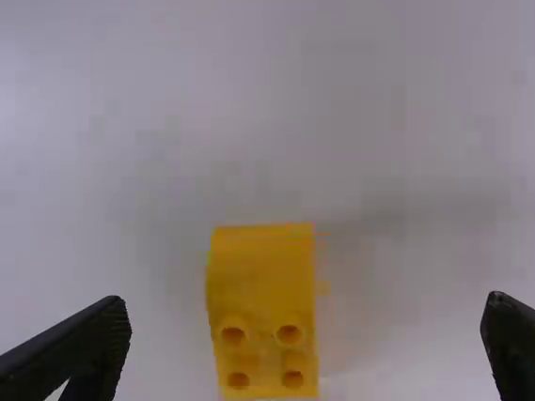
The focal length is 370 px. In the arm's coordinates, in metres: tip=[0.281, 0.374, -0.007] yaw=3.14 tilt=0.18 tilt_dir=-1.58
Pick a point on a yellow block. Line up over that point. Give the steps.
Yellow block: pixel (264, 312)
Going straight down, the gripper lands at: (304, 302)
Offset right in the picture: about -0.011 m
Offset up in the picture: about -0.002 m
Picture right, in the arm's axes = (cos(yaw), sin(yaw)) = (cos(3.14), sin(3.14)) = (-1.000, 0.002)
Picture up, in the arm's axes = (-sin(yaw), cos(yaw)) = (-0.002, -1.000)
Move = offset right * picture right + offset up * picture up = -0.011 * (-1.000, 0.002) + (-0.002) * (-0.002, -1.000) = (0.011, 0.002) m
Target = tip + move = (0.281, 0.374) + (0.011, 0.002) = (0.292, 0.376) m
Distance to move = sqrt(0.011^2 + 0.002^2) = 0.011 m
Lined up already (within 0.02 m)? 0.011 < 0.02, so yes
